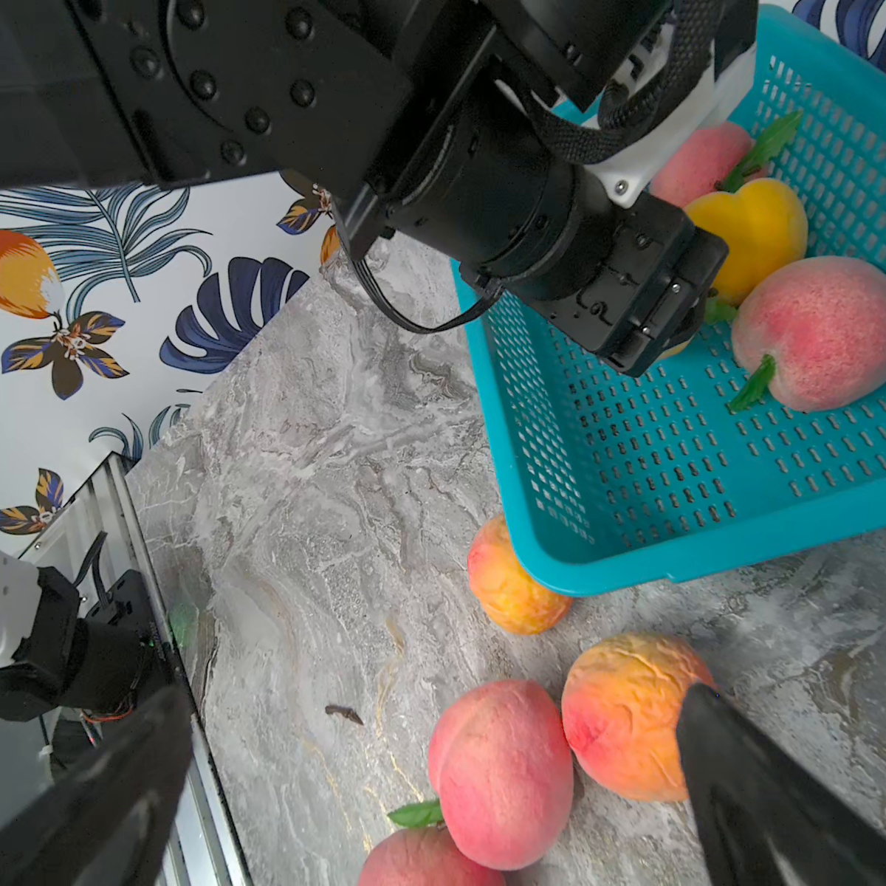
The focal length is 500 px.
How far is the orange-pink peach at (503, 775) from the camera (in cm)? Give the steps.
Actual span ≈ 6.5 cm
Opposite edges: (439, 795), (570, 756)
Span in the image = sqrt((570 - 439)^2 + (795 - 756)^2) = 137 px
Depth = focal length * actual span / span in the image = 500 * 6.5 / 137 = 23.7 cm
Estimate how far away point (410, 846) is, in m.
0.248
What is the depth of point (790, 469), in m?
0.294
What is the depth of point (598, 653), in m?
0.247
